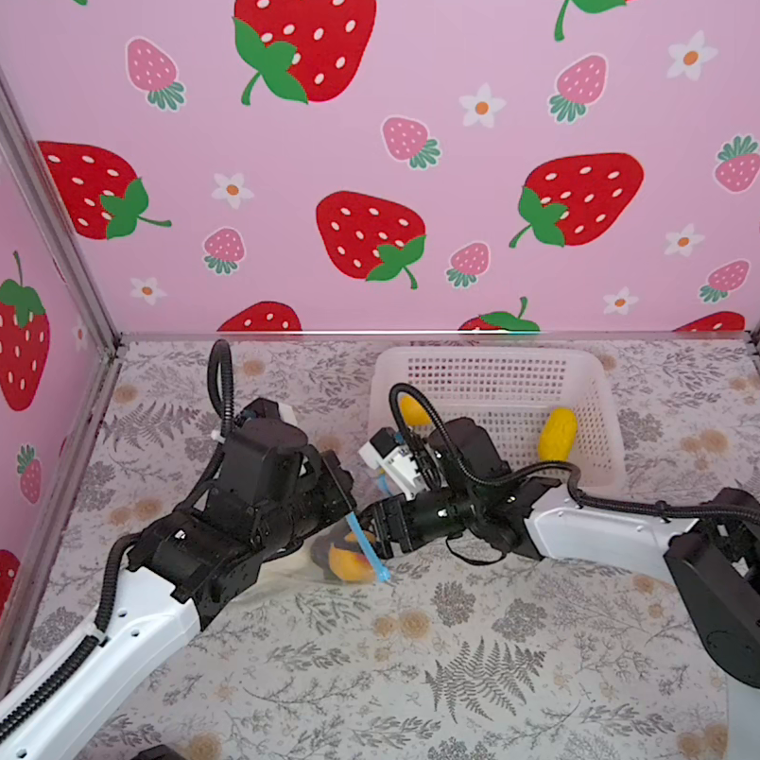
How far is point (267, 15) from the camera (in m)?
0.866
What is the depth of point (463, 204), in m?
1.085
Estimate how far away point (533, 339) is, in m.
1.250
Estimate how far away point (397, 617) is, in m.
0.917
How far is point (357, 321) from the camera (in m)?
1.264
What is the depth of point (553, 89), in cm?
93.8
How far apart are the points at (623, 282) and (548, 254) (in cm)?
15.1
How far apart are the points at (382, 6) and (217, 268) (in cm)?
49.9
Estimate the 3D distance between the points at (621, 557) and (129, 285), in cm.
94.4
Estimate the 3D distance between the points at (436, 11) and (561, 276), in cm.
47.8
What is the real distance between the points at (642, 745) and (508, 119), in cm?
82.8
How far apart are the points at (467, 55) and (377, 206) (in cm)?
26.6
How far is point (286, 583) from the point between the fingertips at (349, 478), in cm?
23.7
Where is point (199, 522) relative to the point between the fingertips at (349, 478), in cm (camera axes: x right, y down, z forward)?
-10.4, 1.0, -22.5
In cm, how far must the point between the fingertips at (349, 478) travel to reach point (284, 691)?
29.5
